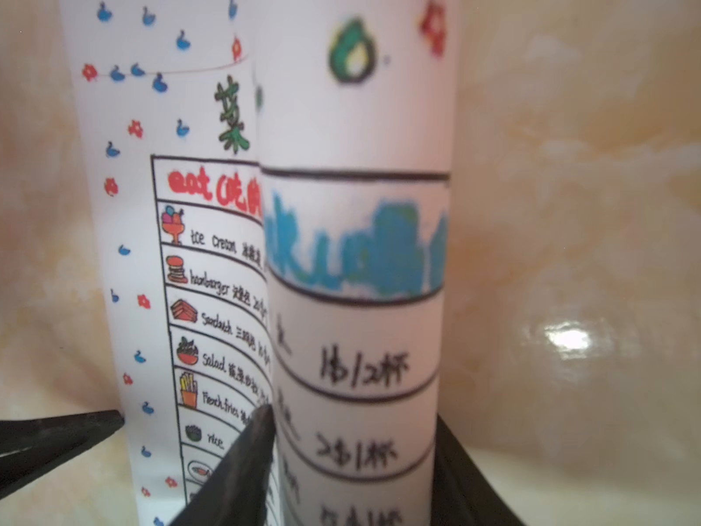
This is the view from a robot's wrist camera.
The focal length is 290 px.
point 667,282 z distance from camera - 7.3 centimeters
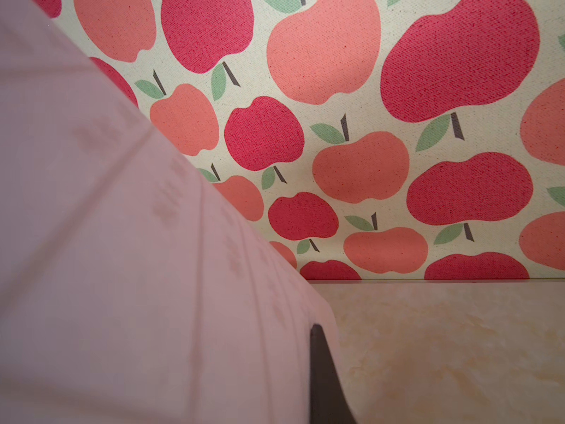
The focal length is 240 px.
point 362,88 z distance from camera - 36.7 centimeters
